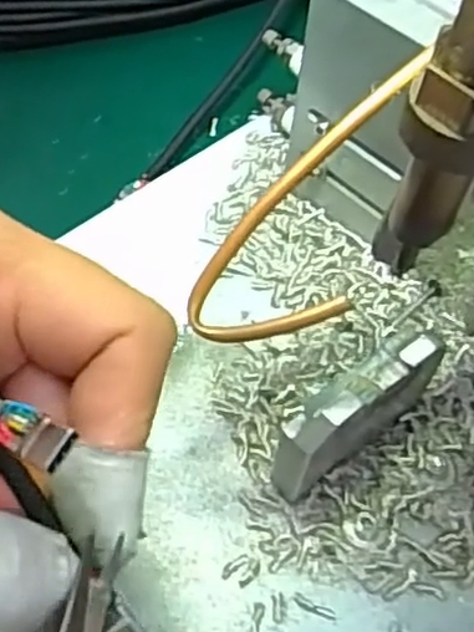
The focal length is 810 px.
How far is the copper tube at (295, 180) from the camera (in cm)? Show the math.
Edges: (433, 51), (187, 318)
Actual size ≈ 7.9 cm
Apparent size = √((433 - 187)² + (318 - 51)²) = 363 px
Depth = focal length · actual size / apparent size = 810 · 7.9 / 363 = 17.6 cm
